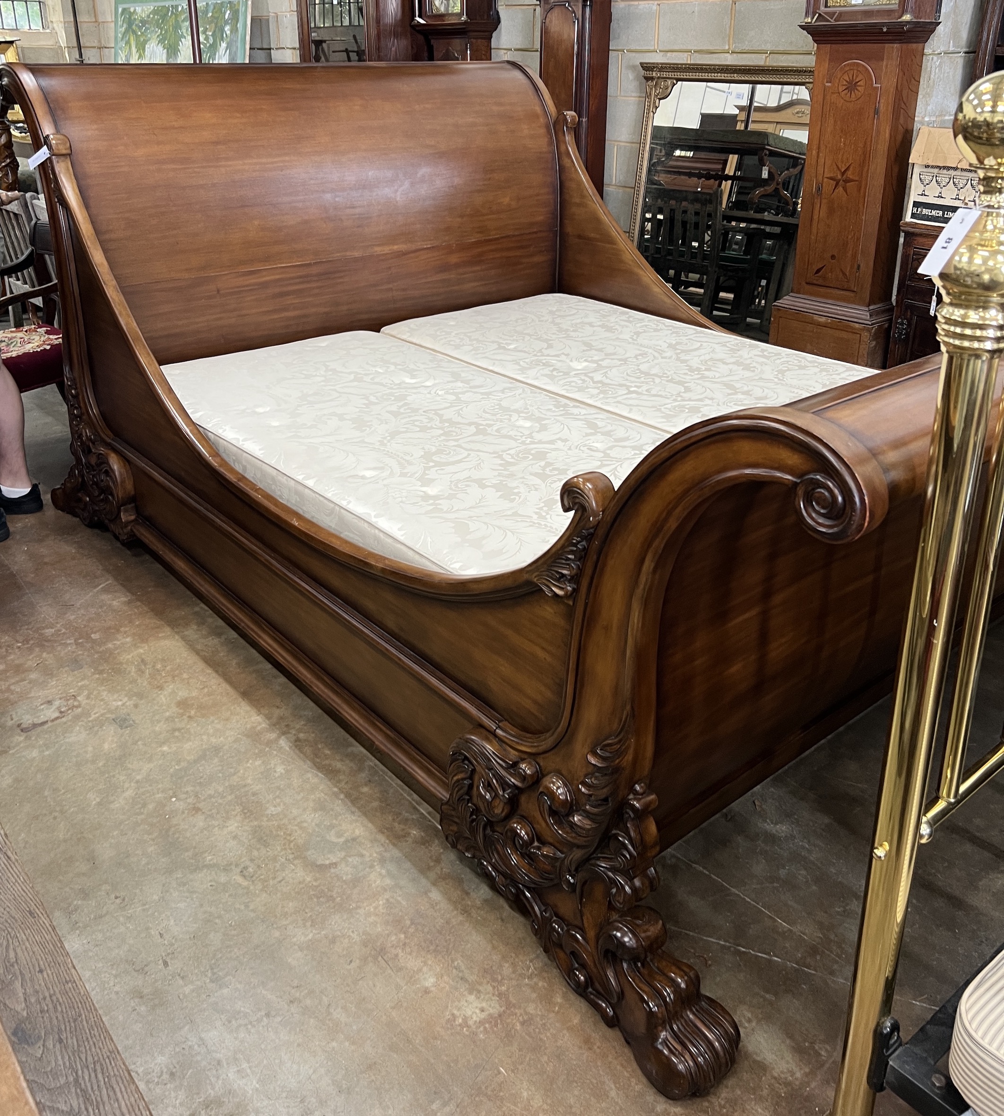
A string stretched from the point at (995, 14) to the damask patterned mattress at (475, 417) would measure 2.57 m.
Between the point at (211, 170) and the point at (380, 535), the distance is 1.65 m.
Subtracting the depth of the damask patterned mattress at (475, 417) from that of the point at (995, 14) gives 1.12 m.
